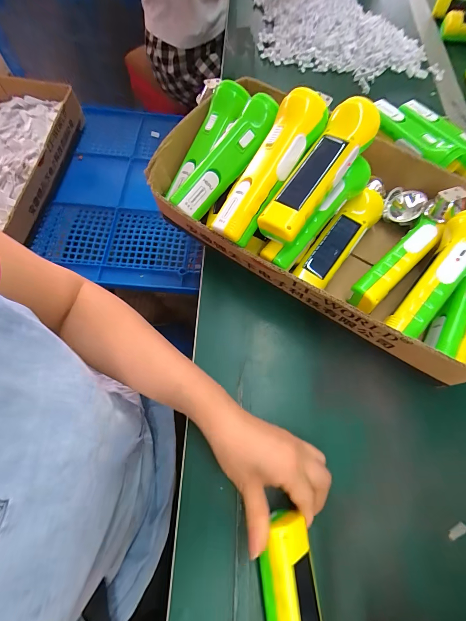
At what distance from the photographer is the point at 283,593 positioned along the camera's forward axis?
22.1cm

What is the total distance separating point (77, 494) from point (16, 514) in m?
0.04

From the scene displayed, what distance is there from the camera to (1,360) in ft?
0.54

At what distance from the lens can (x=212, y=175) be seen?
334mm

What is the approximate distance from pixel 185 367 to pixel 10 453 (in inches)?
5.76

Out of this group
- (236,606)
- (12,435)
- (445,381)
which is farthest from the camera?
(445,381)

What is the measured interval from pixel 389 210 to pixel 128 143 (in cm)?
63.3

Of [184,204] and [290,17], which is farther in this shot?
[290,17]

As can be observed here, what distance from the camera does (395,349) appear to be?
0.995 feet

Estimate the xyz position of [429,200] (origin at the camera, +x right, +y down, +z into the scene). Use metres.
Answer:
(0.244, -0.136, 0.362)

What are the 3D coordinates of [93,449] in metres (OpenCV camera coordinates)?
(-0.098, 0.097, 0.203)

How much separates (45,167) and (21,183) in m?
0.06

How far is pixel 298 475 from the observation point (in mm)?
246

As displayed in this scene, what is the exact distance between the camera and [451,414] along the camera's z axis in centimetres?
32.2

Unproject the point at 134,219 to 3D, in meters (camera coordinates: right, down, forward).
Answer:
(-0.214, -0.197, 0.634)

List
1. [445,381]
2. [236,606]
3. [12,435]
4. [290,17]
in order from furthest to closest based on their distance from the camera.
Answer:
[290,17] → [445,381] → [236,606] → [12,435]

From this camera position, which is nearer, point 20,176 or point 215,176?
point 215,176

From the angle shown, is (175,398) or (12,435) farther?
(175,398)

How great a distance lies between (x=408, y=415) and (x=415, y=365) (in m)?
0.06

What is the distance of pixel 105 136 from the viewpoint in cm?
73.3

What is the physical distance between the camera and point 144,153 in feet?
2.28

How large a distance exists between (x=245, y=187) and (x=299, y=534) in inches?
12.52

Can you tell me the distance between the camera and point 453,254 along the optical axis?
30.3 cm
